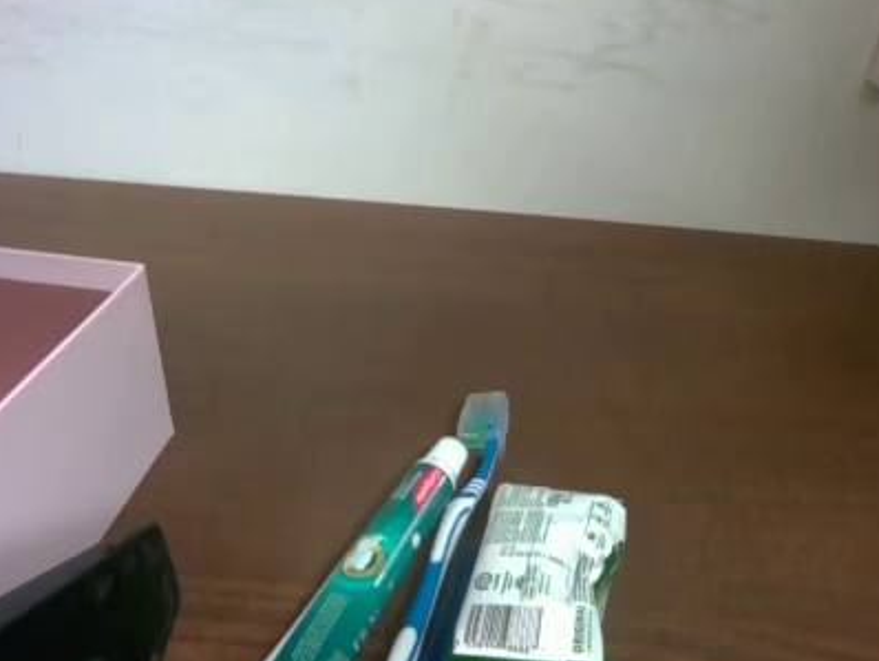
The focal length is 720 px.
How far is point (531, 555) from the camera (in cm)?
26.5
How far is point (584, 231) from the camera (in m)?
0.61
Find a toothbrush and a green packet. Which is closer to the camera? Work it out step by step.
Toothbrush: pixel (482, 432), depth ≈ 35.3 cm
Green packet: pixel (526, 655), depth ≈ 23.2 cm
Comparison: 23.2 < 35.3
Closer to the camera: green packet
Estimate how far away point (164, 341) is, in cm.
41.3
